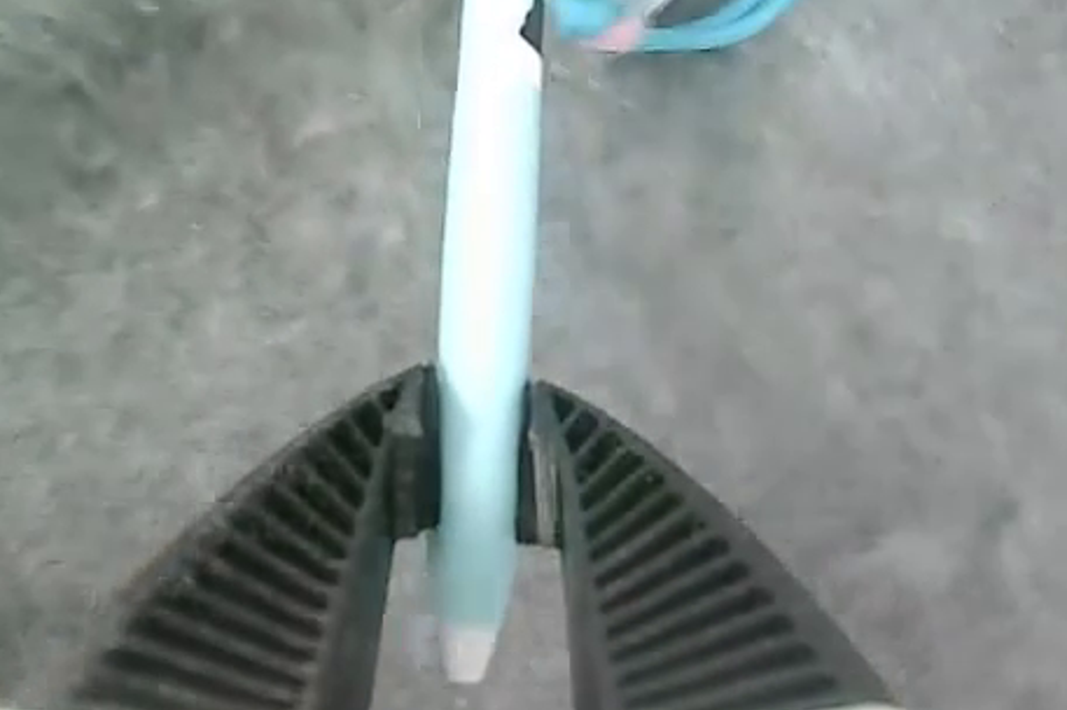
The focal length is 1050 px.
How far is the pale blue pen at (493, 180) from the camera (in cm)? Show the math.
True size ~ 1.1 cm
Endpoints: (448, 177), (537, 184)
Size in the image = sqrt((537 - 448)**2 + (184 - 177)**2) = 89 px
Distance from the camera = focal length * true size / size in the image = 1050 * 1.1 / 89 = 13.0 cm
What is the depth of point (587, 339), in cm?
29.4
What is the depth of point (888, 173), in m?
0.32
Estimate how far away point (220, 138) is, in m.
0.27
